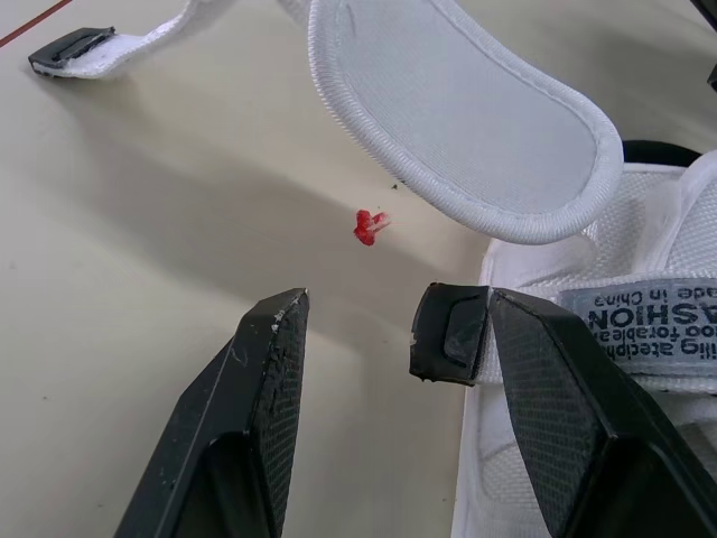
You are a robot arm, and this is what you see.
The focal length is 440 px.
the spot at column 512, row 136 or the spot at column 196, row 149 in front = The spot at column 512, row 136.
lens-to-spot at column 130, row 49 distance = 14.0 cm.
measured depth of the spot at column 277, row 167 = 14.8 cm.
